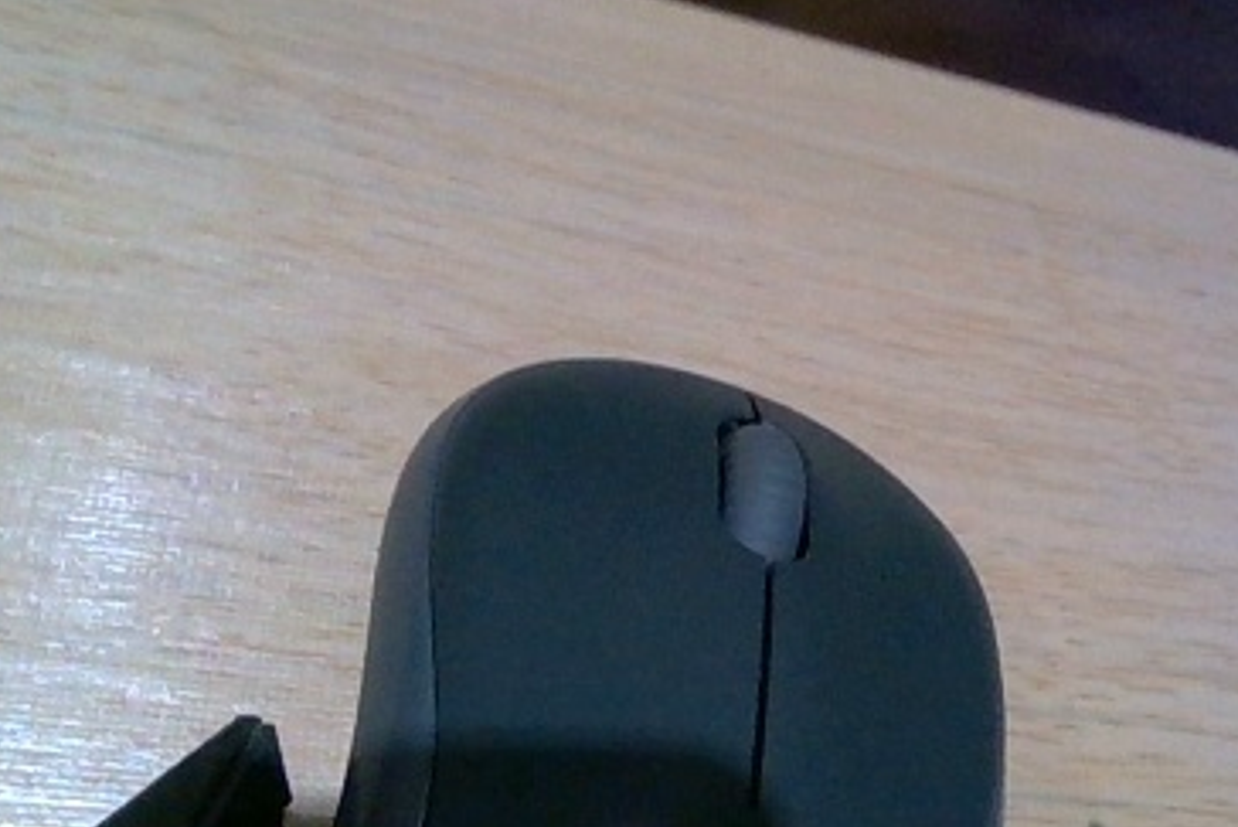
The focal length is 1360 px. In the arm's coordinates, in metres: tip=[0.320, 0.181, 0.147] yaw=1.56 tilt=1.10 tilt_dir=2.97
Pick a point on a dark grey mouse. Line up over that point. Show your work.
Dark grey mouse: pixel (647, 798)
Spot straight below the gripper: (817, 772)
Gap right in the picture ≈ -0.013 m
Gap up in the picture ≈ -0.005 m
Picture right, in the arm's axes = (cos(yaw), sin(yaw)) = (cos(1.56), sin(1.56)) = (0.011, 1.000)
Picture up, in the arm's axes = (-sin(yaw), cos(yaw)) = (-1.000, 0.011)
Move = gap right × picture right + gap up × picture up = -0.013 × (0.011, 1.000) + (-0.005) × (-1.000, 0.011) = (0.005, -0.013) m
New position = tip + move = (0.320, 0.181) + (0.005, -0.013) = (0.325, 0.168) m
Length of the move = √(0.005² + (-0.013)²) = 0.014 m
Lined up before the move (within 0.02 m)? 0.014 < 0.02, so yes
